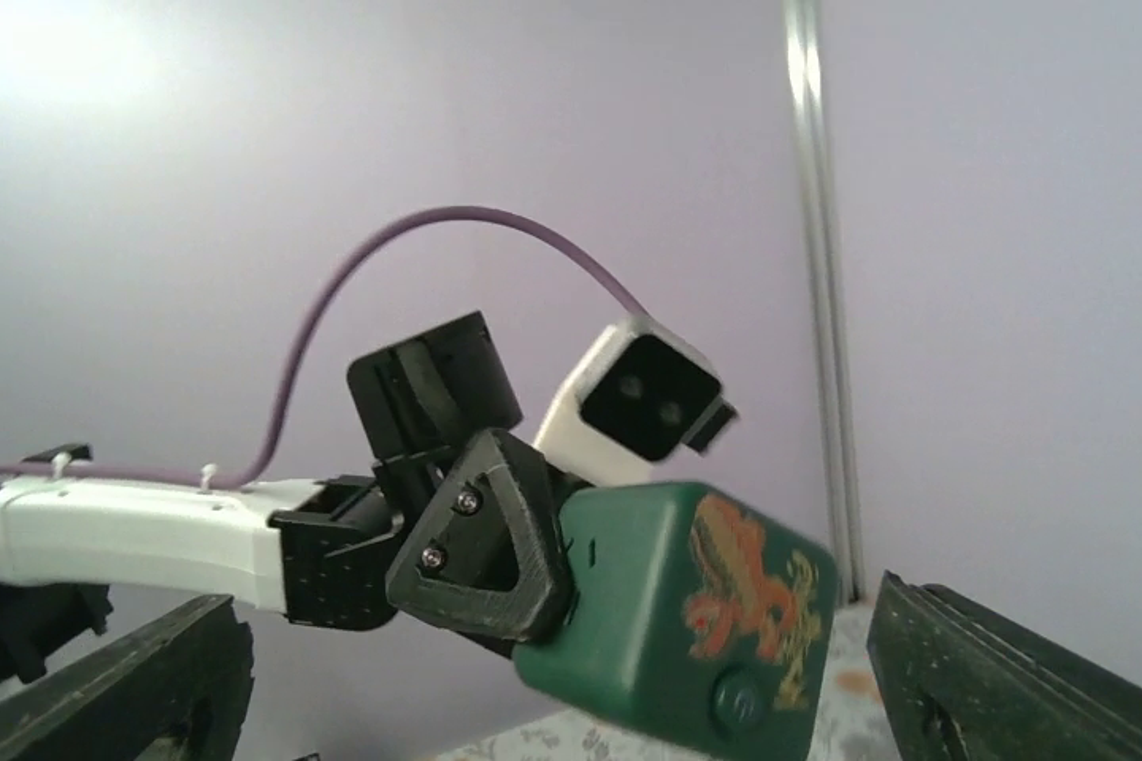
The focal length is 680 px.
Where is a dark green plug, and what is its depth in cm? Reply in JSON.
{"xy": [685, 649], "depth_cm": 14.5}
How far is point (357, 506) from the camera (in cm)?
34.5
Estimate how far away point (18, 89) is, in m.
0.592
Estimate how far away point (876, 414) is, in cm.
84.6
